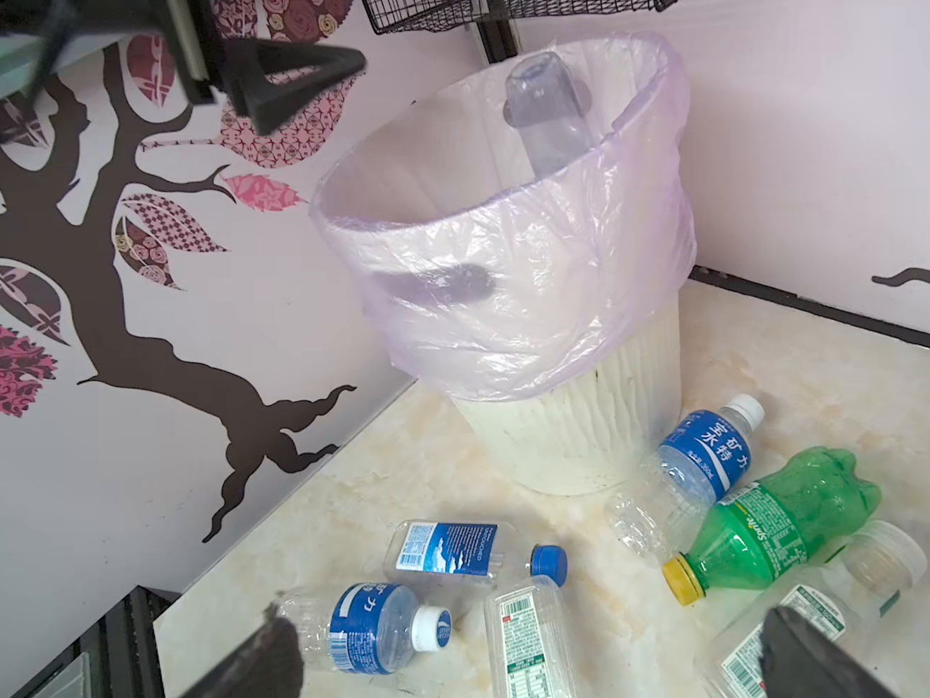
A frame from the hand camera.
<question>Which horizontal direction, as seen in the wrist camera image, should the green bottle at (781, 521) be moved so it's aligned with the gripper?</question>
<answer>Left.</answer>
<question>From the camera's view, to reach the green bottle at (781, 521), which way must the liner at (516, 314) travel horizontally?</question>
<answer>Right.</answer>
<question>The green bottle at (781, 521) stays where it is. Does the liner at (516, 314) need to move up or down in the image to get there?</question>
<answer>Down.</answer>
